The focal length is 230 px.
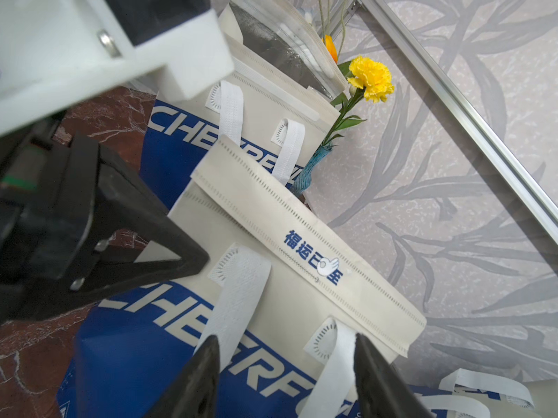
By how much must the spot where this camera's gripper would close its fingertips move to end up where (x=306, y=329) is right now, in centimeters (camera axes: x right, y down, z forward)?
(1.5, 2.3, 6.0)

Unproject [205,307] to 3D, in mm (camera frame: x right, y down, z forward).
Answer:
(-48, 60, 154)

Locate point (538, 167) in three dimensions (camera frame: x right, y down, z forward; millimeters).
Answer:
(451, -67, 394)

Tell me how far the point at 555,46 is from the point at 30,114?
2.109ft

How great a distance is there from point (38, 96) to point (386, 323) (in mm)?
198

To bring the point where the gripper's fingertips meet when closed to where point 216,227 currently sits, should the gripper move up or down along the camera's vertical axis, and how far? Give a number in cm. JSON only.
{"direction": "up", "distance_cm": 4.0}

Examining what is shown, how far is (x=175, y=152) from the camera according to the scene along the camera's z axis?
0.254 m

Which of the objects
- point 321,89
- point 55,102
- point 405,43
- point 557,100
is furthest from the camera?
point 405,43

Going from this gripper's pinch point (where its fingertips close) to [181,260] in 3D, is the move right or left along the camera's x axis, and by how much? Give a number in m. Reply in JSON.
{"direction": "left", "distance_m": 0.062}

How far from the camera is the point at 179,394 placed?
0.216 feet

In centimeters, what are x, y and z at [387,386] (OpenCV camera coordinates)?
(3.1, 4.7, 6.6)

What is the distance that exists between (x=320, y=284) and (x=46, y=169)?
0.448 feet

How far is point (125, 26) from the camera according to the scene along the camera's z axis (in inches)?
2.89

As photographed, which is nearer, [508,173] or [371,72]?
[371,72]

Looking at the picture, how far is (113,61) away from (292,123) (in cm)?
21.6

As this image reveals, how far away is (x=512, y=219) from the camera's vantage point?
421 millimetres

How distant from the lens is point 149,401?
12.5 centimetres

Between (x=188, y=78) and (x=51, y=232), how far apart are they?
0.062m

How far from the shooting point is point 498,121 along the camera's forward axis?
1.391 ft

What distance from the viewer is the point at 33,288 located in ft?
0.307

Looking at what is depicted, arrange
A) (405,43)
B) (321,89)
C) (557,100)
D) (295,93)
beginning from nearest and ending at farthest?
(295,93) < (321,89) < (557,100) < (405,43)

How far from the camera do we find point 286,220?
0.145 metres

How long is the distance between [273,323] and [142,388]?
0.253ft

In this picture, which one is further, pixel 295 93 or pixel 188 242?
pixel 295 93

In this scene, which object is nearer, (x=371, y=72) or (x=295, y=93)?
(x=295, y=93)

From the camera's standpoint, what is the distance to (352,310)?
0.154 meters

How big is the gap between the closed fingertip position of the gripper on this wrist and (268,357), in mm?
73
